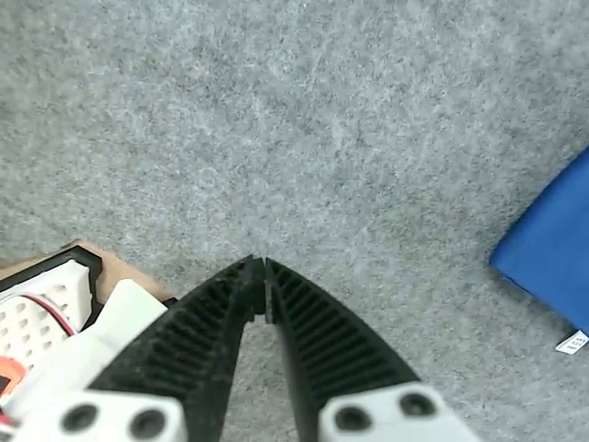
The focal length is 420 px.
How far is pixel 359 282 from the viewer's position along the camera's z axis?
8.89 inches

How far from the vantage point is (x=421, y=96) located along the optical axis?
193 millimetres

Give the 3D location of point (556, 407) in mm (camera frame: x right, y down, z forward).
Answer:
(171, 122, 268)

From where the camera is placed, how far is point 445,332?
241 mm

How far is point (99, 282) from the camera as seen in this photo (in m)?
0.21

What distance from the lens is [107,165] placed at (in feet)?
0.63

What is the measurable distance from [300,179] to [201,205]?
5.0cm

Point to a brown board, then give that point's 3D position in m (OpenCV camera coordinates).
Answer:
[130,271], at (-0.082, 0.028, 0.214)

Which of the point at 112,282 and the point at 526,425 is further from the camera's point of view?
the point at 526,425

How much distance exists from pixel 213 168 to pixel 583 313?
219 millimetres

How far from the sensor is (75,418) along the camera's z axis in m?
0.07

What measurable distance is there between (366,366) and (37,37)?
0.594 ft

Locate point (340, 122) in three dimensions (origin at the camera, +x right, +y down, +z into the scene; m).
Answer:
(0.023, -0.044, 0.195)

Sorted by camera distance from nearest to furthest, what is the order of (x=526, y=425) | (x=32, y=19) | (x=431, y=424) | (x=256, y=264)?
(x=431, y=424) → (x=256, y=264) → (x=32, y=19) → (x=526, y=425)

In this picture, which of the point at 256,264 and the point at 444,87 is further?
the point at 444,87

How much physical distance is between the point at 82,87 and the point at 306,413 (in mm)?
164

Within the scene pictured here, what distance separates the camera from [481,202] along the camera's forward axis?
21.4cm

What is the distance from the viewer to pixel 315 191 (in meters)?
0.21
